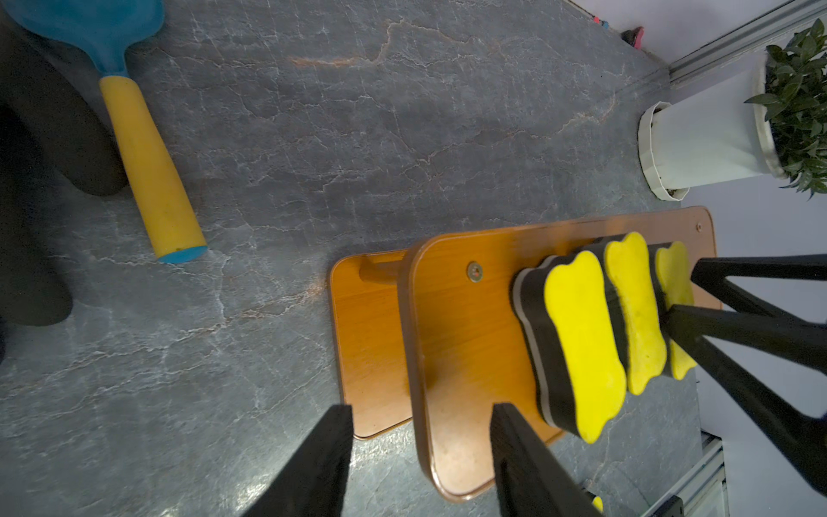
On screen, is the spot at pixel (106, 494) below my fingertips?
Yes.
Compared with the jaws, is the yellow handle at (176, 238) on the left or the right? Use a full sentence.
Relative to the end effector, the yellow handle at (176, 238) falls on the left.
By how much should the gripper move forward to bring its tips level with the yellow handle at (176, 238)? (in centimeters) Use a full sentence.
Along where the gripper points, the separation between its tips and the yellow handle at (176, 238) is 9.1 centimeters.
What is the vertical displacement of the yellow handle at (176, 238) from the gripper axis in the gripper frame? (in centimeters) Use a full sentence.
Measured in the wrist cam image, the yellow handle at (176, 238)'s vertical distance from the end effector's aim line is 2.1 centimeters up.
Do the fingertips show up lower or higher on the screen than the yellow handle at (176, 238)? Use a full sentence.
The fingertips are lower in the camera image.
